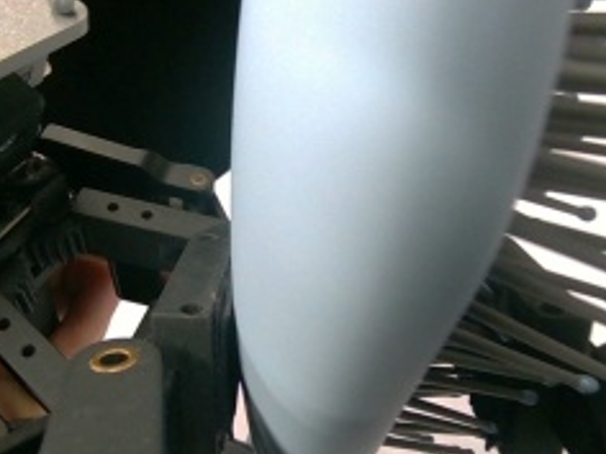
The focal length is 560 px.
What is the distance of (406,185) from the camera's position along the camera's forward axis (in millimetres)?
48

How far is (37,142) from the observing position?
0.16m

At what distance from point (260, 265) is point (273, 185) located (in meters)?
0.01

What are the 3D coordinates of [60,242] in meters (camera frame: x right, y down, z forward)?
(-0.070, 0.005, 0.161)

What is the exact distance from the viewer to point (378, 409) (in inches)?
2.68

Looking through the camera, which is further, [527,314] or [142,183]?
[142,183]

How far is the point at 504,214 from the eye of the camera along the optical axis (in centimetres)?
5.2

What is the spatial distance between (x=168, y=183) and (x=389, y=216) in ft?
0.42

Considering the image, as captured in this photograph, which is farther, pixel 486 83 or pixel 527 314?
pixel 527 314

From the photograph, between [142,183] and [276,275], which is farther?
[142,183]

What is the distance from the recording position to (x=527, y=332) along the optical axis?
7.2 cm

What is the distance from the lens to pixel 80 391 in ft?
0.21

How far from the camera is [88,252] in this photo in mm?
168

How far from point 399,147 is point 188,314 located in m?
0.04

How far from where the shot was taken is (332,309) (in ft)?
0.19

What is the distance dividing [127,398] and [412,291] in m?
0.04

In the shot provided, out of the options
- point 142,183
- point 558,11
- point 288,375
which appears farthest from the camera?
point 142,183

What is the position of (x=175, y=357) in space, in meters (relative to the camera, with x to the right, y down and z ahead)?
(-0.018, 0.018, 0.076)

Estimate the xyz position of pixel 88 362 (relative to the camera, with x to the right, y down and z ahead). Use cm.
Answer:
(-2.7, 1.7, 7.0)

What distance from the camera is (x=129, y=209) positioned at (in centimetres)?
15.7

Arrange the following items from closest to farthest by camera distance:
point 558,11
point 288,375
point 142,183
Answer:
point 558,11
point 288,375
point 142,183

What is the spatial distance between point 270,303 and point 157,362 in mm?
19
